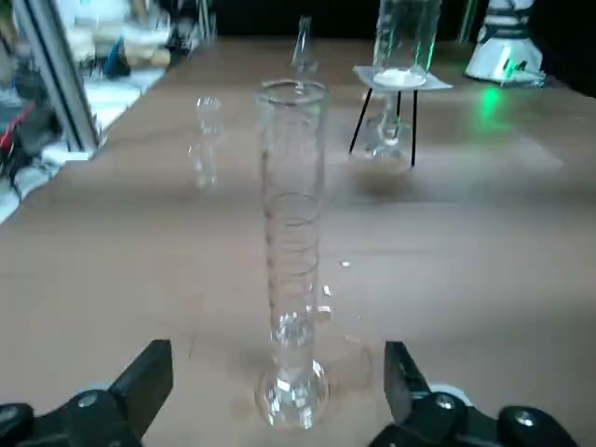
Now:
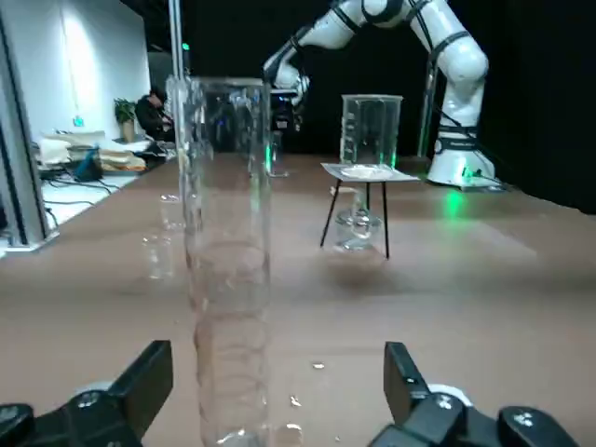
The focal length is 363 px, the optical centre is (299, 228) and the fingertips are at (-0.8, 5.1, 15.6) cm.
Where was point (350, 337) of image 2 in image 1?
[373, 241]
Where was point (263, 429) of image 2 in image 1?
[310, 315]
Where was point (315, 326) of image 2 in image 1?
[343, 230]
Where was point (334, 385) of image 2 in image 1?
[358, 279]
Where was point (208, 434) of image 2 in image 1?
[274, 317]
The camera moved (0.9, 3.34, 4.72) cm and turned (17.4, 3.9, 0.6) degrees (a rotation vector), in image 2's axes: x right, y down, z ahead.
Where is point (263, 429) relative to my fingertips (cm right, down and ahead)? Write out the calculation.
Same point in image 1: (310, 315)
Lens distortion: small
With the camera's turn undone = (310, 315) rotated by (-17.4, -3.9, -0.6) degrees = (287, 445)
Parallax in x = 287 - 263 = 24 px
Pixels from centre = 287 - 299 = -12 px
Depth = (focal length * move right - pixels from centre * move ahead) / parallax = (363 * 0.9 - (-12) * 4.72) / 24 = (326.7 - (-56.64)) / 24 = 383.34 / 24 = 16.0 cm
Right of the camera = (x - centre x) * depth / focal length = (263 - 299) * 16.0 / 363 = -1.6 cm
Down from the camera = (y - centre y) * depth / focal length = (429 - 228) * 16.0 / 363 = 8.9 cm
From the fingertips = (right, down, depth) - fingertips = (-1.6, 8.9, 16.0) - (-0.8, 5.1, 15.6) = (-0.8, 3.8, 0.4) cm
Between the fingers? no
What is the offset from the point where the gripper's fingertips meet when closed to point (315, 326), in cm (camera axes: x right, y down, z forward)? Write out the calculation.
Same point in image 1: (343, 230)
Lens distortion: small
With the camera's turn undone = (343, 230) rotated by (-17.4, -3.9, -0.6) degrees = (320, 343)
Parallax in y = 343 - 326 = 17 px
Pixels from centre = 343 - 228 = 115 px
Depth = (focal length * move down - pixels from centre * move ahead) / parallax = (363 * 3.34 - 115 * 4.72) / 17 = (1212.42 - 542.8) / 17 = 669.62 / 17 = 39.4 cm
Right of the camera = (x - centre x) * depth / focal length = (315 - 299) * 39.4 / 363 = 1.7 cm
Down from the camera = (y - centre y) * depth / focal length = (326 - 228) * 39.4 / 363 = 10.6 cm
From the fingertips = (right, down, depth) - fingertips = (1.7, 10.6, 39.4) - (-0.8, 5.1, 15.6) = (2.5, 5.5, 23.8) cm
Between the fingers? no
